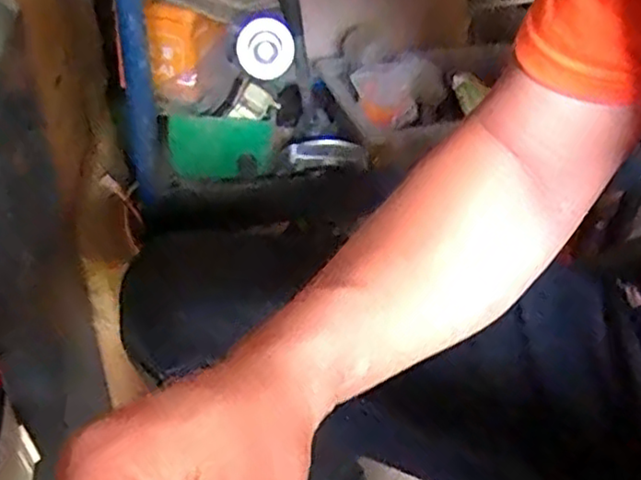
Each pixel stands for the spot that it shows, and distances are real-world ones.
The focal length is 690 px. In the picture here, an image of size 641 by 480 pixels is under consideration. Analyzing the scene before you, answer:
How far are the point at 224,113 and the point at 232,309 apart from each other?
8.43 inches

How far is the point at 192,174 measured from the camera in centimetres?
70.7

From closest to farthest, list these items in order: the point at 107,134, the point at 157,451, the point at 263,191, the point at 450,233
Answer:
1. the point at 157,451
2. the point at 450,233
3. the point at 263,191
4. the point at 107,134

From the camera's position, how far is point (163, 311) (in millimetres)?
566

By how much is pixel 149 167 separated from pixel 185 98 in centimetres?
9.5

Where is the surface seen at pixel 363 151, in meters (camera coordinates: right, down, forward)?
(0.045, -0.092, 0.717)

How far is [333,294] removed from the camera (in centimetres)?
30.2

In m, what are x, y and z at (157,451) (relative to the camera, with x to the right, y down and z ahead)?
(-0.051, 0.066, 0.213)

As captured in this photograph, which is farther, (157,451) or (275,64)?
(275,64)

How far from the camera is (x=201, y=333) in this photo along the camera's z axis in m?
0.57

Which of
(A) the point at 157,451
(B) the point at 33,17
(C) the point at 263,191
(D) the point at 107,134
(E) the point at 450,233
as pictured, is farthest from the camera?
(D) the point at 107,134

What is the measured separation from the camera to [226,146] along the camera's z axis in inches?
28.06

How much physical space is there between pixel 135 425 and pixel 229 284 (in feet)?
1.28

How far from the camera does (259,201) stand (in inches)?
28.19

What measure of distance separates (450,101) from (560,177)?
421mm

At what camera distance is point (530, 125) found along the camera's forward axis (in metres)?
0.36

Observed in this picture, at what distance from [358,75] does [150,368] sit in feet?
1.14

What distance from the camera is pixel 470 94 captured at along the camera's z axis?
2.453 feet

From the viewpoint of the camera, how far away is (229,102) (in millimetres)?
682

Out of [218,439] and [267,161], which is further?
[267,161]

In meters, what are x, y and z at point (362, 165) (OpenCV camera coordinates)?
(0.044, -0.078, 0.721)

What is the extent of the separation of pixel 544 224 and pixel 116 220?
58.8 cm

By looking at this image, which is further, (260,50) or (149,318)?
(260,50)
